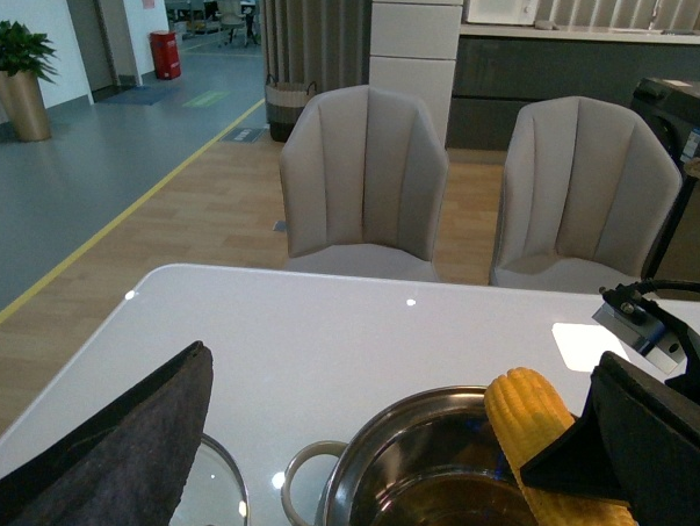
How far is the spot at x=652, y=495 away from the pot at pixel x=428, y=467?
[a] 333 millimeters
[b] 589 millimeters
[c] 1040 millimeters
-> [a] 333 millimeters
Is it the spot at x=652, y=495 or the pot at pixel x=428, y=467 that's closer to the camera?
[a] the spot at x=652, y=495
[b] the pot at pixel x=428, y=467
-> [a] the spot at x=652, y=495
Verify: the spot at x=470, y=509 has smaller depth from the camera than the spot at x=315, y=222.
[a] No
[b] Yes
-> [b] Yes
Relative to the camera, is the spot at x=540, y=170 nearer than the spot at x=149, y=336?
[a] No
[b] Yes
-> [a] No
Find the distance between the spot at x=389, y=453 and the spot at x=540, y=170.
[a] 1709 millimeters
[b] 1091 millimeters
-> [b] 1091 millimeters
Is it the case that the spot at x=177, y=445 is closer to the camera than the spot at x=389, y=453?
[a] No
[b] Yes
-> [b] Yes
